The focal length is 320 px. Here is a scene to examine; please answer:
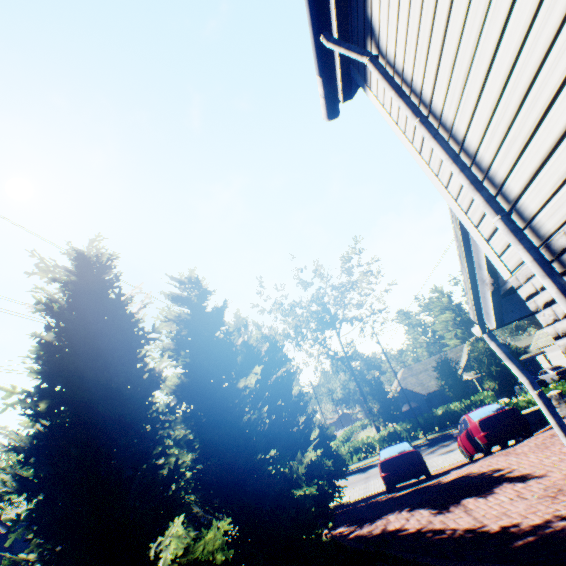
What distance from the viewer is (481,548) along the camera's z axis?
5.90m

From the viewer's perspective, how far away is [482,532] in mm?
6425

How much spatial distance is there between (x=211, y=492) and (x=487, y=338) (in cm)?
939

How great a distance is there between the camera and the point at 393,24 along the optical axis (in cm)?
278

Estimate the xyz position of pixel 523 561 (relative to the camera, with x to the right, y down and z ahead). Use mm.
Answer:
(3679, 4254, 5091)

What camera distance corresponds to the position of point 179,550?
28.1 feet

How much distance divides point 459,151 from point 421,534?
8.36 m

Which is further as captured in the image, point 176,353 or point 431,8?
point 176,353

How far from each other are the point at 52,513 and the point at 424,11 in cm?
769

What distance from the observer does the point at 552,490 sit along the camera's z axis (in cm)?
696

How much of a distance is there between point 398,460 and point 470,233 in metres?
13.1

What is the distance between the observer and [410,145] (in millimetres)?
3431

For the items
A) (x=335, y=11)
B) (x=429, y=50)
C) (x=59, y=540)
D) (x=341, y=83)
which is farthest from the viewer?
(x=59, y=540)

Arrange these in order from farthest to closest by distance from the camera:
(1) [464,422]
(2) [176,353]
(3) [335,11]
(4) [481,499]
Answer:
(1) [464,422]
(2) [176,353]
(4) [481,499]
(3) [335,11]

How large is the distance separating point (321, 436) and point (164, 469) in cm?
1552

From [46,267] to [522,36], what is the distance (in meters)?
8.41

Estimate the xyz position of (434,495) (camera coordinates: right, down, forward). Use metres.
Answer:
(4.38, 6.14, 9.55)

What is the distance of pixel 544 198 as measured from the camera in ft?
6.72

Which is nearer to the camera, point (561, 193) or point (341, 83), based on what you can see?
point (561, 193)

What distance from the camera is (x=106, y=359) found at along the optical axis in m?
6.25

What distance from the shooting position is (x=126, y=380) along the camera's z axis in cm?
644

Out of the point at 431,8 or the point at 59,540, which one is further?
the point at 59,540

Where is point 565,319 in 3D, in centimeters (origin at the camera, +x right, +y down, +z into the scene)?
(206, 26, 236)
